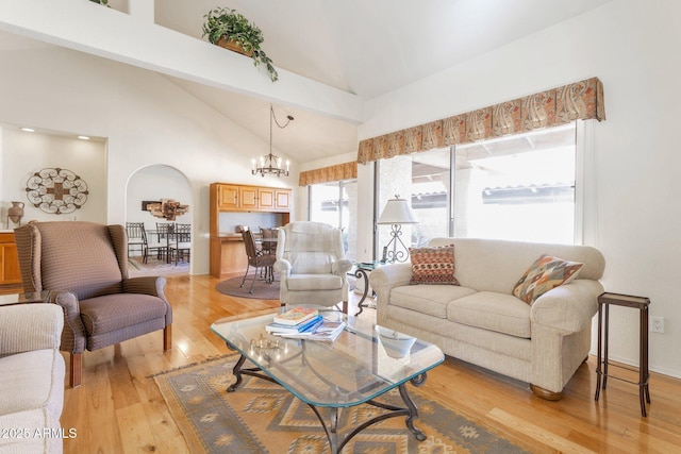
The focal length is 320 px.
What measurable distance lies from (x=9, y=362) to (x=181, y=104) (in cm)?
603

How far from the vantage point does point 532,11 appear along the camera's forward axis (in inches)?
109

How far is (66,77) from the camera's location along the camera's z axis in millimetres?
5031

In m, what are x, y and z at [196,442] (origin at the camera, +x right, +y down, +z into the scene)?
(-0.70, 1.04, 1.52)

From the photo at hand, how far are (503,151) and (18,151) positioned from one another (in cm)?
787

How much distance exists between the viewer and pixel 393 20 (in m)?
3.32

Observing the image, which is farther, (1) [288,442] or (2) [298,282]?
(2) [298,282]

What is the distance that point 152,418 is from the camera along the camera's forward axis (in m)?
1.72

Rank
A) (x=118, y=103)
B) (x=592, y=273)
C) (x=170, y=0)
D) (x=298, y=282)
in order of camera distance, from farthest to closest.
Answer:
(x=118, y=103), (x=170, y=0), (x=298, y=282), (x=592, y=273)

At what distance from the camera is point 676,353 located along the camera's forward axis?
2.27 metres

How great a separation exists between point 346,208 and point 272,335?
5.31 meters

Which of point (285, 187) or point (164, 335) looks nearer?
point (164, 335)

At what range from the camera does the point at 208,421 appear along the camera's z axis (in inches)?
66.2

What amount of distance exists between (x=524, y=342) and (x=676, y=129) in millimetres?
1939

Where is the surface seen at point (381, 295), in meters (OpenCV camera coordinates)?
(0.37, 0.62, 2.86)

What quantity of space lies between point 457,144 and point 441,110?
1.64ft

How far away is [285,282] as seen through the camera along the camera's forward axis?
11.3 ft

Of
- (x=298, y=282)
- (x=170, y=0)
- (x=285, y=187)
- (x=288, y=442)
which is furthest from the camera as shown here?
(x=285, y=187)

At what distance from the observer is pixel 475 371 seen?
2322mm

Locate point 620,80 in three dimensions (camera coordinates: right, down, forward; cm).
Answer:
(223, -117, 250)

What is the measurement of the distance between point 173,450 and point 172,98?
20.6 feet

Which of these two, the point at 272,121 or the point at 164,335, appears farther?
the point at 272,121

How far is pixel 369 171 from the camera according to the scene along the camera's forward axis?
4699mm
